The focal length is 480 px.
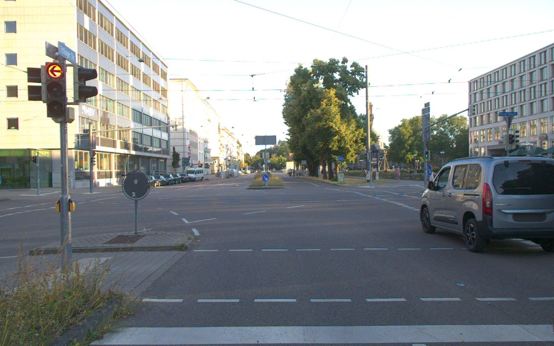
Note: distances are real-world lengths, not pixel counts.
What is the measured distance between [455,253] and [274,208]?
35.4ft

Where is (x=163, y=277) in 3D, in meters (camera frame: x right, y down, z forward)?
(-1.70, 1.49, 7.24)

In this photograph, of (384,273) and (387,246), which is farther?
(387,246)

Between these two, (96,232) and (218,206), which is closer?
(96,232)

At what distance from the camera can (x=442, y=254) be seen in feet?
30.4

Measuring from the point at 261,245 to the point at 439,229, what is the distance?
4475 mm

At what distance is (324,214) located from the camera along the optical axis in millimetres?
17178

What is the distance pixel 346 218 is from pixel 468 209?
6102 mm

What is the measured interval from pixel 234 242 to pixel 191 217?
5.87 metres

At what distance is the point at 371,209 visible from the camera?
18331mm

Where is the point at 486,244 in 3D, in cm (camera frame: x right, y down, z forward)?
(394, 128, 909)

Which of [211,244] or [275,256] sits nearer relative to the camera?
[275,256]

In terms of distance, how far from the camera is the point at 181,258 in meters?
8.96

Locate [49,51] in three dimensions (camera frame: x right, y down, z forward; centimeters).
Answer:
(-351, -179, 748)

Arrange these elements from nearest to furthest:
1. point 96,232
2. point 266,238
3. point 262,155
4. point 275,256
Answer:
point 275,256 < point 266,238 < point 96,232 < point 262,155

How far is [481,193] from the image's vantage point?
9358 millimetres

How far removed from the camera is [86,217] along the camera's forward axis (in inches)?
689

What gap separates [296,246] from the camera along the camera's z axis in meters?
10.4

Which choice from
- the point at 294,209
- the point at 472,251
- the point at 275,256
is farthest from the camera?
the point at 294,209

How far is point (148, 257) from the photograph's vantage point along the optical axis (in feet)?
29.5

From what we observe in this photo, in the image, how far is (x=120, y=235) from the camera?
11.5 m

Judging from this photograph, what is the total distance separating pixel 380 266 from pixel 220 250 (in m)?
3.32

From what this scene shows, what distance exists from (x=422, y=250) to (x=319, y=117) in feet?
168
